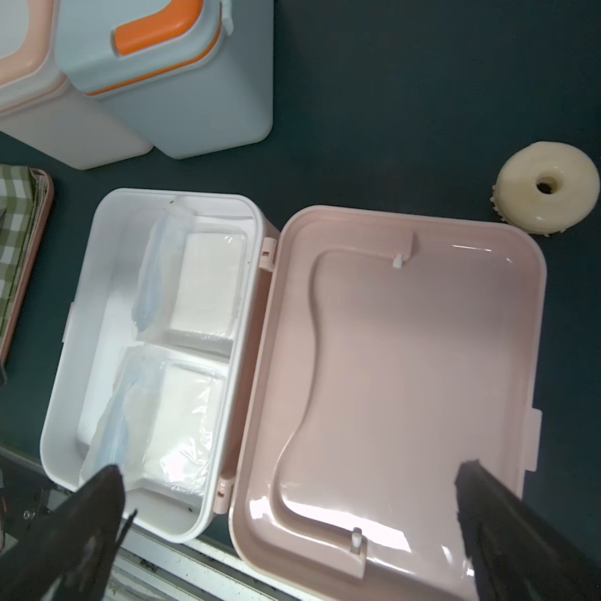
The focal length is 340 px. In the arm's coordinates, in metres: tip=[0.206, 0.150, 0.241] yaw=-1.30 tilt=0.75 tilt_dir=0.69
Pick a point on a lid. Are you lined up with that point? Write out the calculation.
Lid: at (396, 372)
Going straight down, the gripper lands at: (356, 422)
Gap right in the picture ≈ 0.027 m
Gap up in the picture ≈ 0.030 m
Picture right, in the arm's axes = (cos(yaw), sin(yaw)) = (cos(-1.30), sin(-1.30)) = (0.267, -0.964)
Picture up, in the arm's axes = (-sin(yaw), cos(yaw)) = (0.964, 0.267)
Move = gap right × picture right + gap up × picture up = 0.027 × (0.267, -0.964) + 0.030 × (0.964, 0.267) = (0.036, -0.018) m
New position = tip + move = (0.206, 0.150) + (0.036, -0.018) = (0.242, 0.132) m
Distance to move = √(0.036² + (-0.018)²) = 0.040 m
Lined up (within 0.02 m)? 0.040 ≥ 0.02, so no
